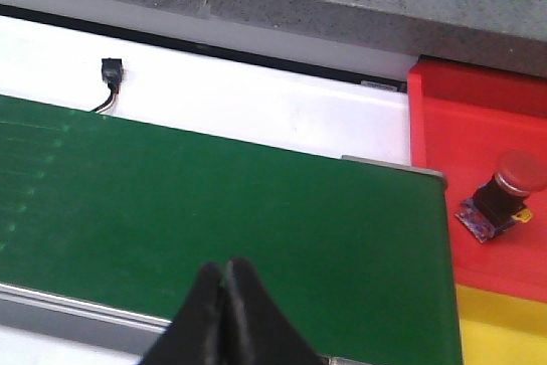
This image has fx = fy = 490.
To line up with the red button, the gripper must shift right.
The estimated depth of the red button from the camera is 0.367 m.
